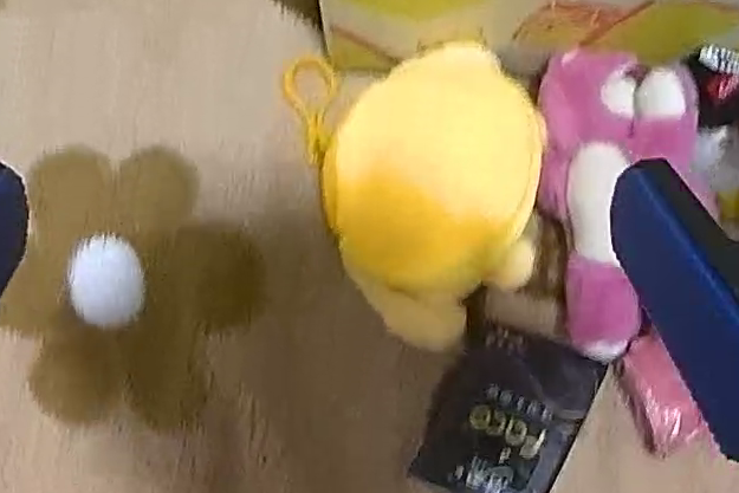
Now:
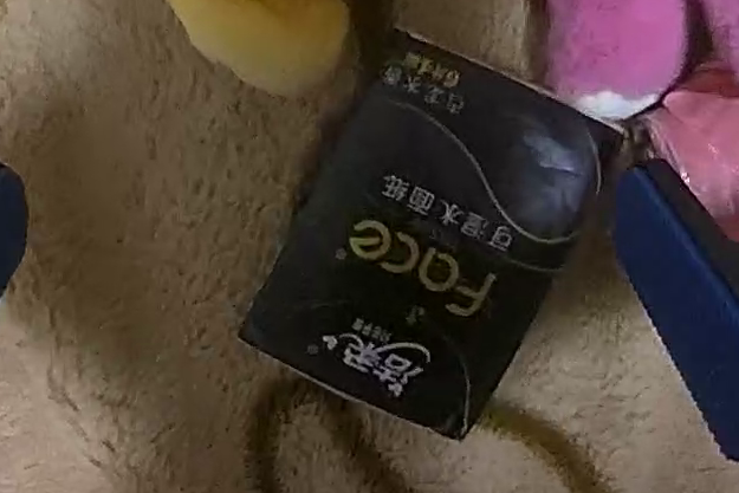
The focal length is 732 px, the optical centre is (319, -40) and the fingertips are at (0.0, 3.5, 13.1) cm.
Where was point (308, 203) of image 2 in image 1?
[443, 405]
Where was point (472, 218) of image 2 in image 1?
[532, 404]
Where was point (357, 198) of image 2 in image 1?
[472, 398]
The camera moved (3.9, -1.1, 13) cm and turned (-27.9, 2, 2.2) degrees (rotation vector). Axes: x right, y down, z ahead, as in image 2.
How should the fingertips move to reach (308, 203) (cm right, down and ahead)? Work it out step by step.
Match in image 1: (443, 405)
Lens distortion: too large to triangulate
Depth ≈ 12.1 cm
Right of the camera ≈ -0.2 cm
Down from the camera ≈ 4.2 cm
Offset = (right, down, depth) − fingertips = (-0.2, 4.2, 12.1) − (0.0, 3.5, 13.1) = (-0.2, 0.7, -1.0) cm
If I closed now, would that point be between the fingertips? yes
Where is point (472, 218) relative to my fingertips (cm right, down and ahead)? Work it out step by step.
Match in image 1: (532, 404)
Lens distortion: too large to triangulate
Depth ≈ 11.5 cm
Right of the camera ≈ 2.6 cm
Down from the camera ≈ 4.3 cm
Offset = (right, down, depth) − fingertips = (2.6, 4.3, 11.5) − (0.0, 3.5, 13.1) = (2.6, 0.8, -1.6) cm
If I closed now, would that point be between the fingertips? maybe
